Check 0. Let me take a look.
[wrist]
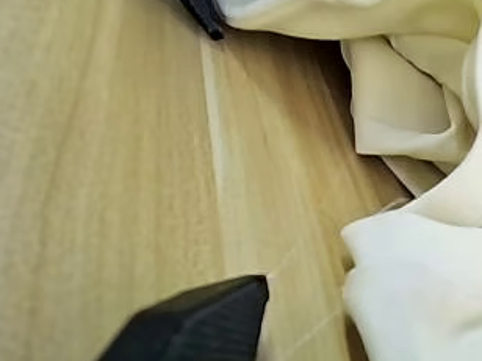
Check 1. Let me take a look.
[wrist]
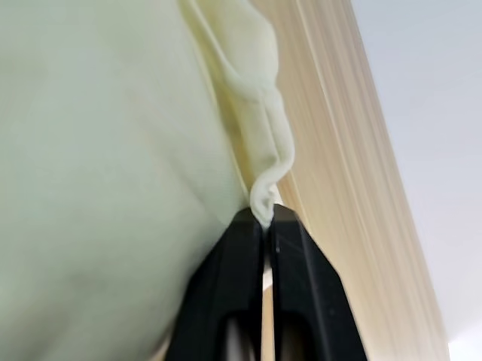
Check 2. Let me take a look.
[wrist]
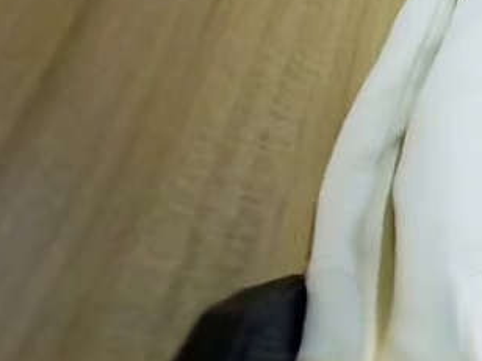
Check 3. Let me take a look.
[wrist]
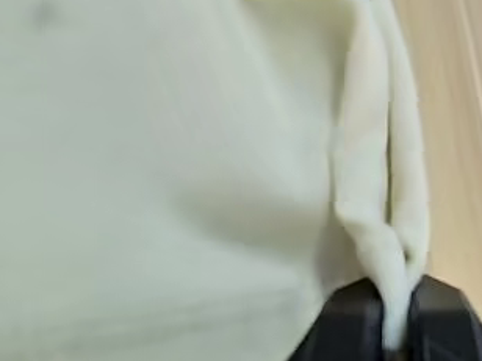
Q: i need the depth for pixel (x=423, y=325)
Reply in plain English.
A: The depth is 2.5 inches.
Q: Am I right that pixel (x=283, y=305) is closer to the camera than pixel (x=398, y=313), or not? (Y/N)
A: N
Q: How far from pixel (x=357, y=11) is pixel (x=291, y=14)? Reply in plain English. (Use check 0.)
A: My estimate is 1.0 inches.
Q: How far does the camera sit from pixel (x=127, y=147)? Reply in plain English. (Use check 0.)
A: Depth: 5.9 inches.
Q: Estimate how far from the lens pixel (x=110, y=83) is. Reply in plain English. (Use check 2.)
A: Depth: 4.7 inches.
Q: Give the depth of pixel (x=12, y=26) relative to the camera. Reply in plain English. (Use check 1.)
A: Close to 3.5 inches.
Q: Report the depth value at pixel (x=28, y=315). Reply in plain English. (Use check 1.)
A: It's about 3.6 inches away.
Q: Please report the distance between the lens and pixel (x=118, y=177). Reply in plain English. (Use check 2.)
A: Its depth is about 4.4 inches.
